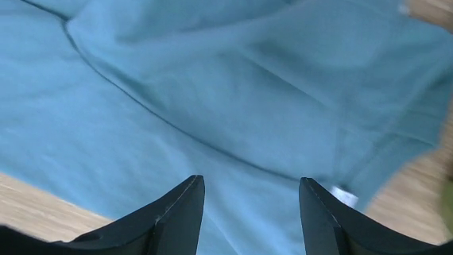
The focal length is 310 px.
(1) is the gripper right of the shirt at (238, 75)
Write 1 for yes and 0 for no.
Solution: 1
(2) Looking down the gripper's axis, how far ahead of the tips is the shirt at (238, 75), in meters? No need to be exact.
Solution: 0.11
